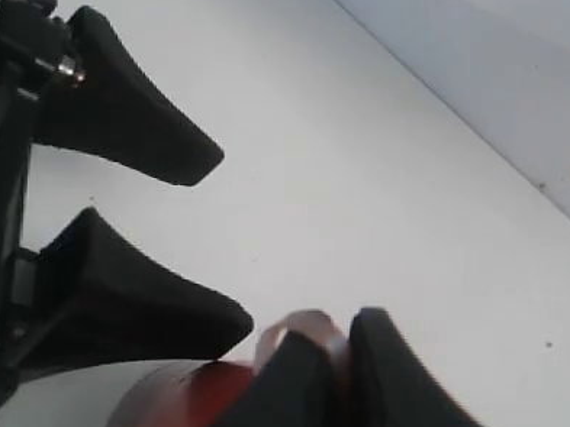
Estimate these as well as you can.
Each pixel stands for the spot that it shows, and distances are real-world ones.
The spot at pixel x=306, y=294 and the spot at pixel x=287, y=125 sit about 11 centimetres from each other.
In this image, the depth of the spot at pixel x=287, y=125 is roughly 41 centimetres.
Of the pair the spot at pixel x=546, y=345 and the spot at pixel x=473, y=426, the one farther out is the spot at pixel x=546, y=345.
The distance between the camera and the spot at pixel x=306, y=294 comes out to 35 centimetres.
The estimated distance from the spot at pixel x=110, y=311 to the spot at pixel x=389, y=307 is 20 centimetres.
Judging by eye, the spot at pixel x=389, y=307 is 36 centimetres from the camera.
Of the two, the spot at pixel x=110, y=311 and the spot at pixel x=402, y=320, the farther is the spot at pixel x=402, y=320.
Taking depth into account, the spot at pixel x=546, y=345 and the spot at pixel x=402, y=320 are 8 centimetres apart.
